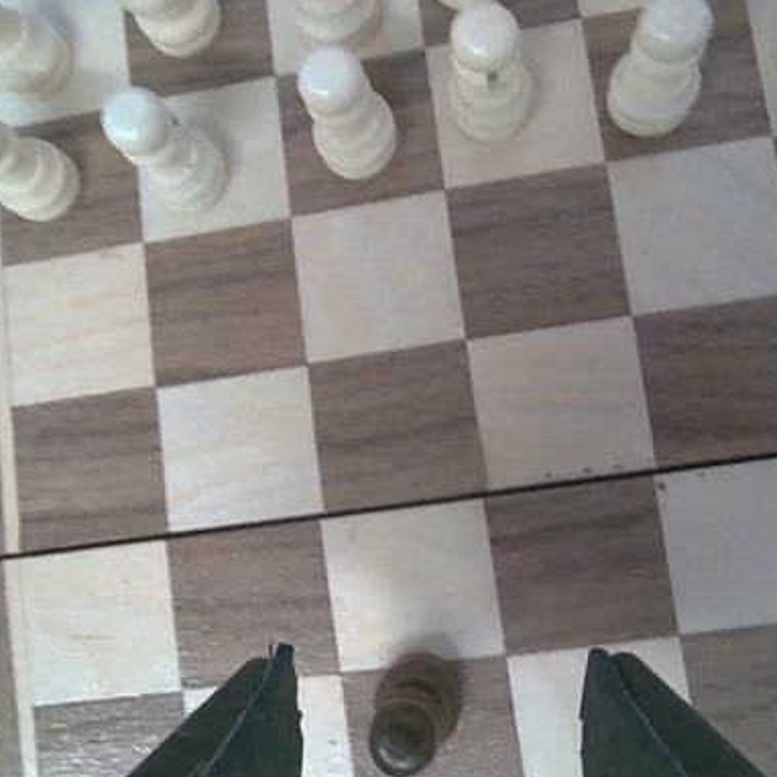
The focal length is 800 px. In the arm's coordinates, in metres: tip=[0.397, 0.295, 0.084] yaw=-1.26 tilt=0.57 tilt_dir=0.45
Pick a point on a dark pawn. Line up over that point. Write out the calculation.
Dark pawn: at (411, 719)
Where the gripper would land: (463, 634)
Offset right in the image ≈ -0.006 m
Offset up in the image ≈ -0.010 m
Image right, in the arm's axes = (cos(yaw), sin(yaw)) = (cos(-1.26), sin(-1.26)) = (0.306, -0.952)
Image up, in the arm's axes = (-sin(yaw), cos(yaw)) = (0.952, 0.306)
Move = offset right × image right + offset up × image up = -0.006 × (0.306, -0.952) + (-0.010) × (0.952, 0.306) = (-0.011, 0.003) m
Target = tip + move = (0.397, 0.295) + (-0.011, 0.003) = (0.386, 0.298) m
Length of the move = √((-0.011)² + 0.003²) = 0.011 m
Lined up before moving (within 0.02 m)? 0.011 < 0.02, so yes
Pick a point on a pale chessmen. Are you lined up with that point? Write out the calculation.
Pale chessmen: at (348, 116)
Where the gripper would land: (463, 634)
Offset right in the image ≈ -0.017 m
Offset up in the image ≈ 0.090 m
Image right, in the arm's axes = (cos(yaw), sin(yaw)) = (cos(-1.26), sin(-1.26)) = (0.306, -0.952)
Image up, in the arm's axes = (-sin(yaw), cos(yaw)) = (0.952, 0.306)
Move = offset right × image right + offset up × image up = -0.017 × (0.306, -0.952) + 0.090 × (0.952, 0.306) = (0.080, 0.044) m
Target = tip + move = (0.397, 0.295) + (0.080, 0.044) = (0.477, 0.339) m
Length of the move = √(0.080² + 0.044²) = 0.091 m
Lined up (within 0.02 m)? 0.091 ≥ 0.02, so no
